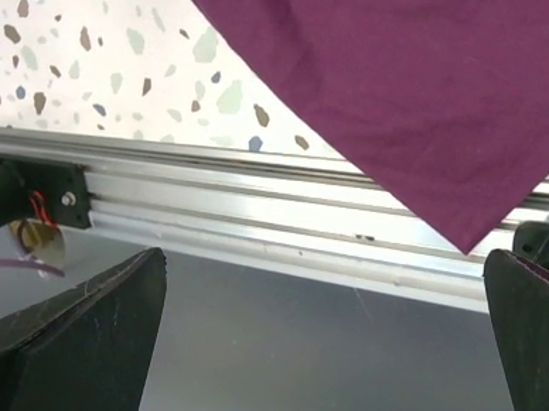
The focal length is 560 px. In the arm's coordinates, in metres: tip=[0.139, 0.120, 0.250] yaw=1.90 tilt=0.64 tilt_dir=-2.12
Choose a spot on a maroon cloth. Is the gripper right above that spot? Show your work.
Maroon cloth: pixel (449, 6)
Where the gripper would land: (493, 89)
Offset right in the image ≈ -0.032 m
Offset up in the image ≈ 0.049 m
Image right, in the arm's axes = (cos(yaw), sin(yaw)) = (cos(1.90), sin(1.90)) = (-0.323, 0.946)
Image up, in the arm's axes = (-sin(yaw), cos(yaw)) = (-0.946, -0.323)
Move = offset right × image right + offset up × image up = -0.032 × (-0.323, 0.946) + 0.049 × (-0.946, -0.323) = (-0.036, -0.046) m
New position = tip + move = (0.139, 0.120) + (-0.036, -0.046) = (0.103, 0.074) m
Distance to move = √((-0.036)² + (-0.046)²) = 0.058 m
Lined up (within 0.02 m)? 0.058 ≥ 0.02, so no
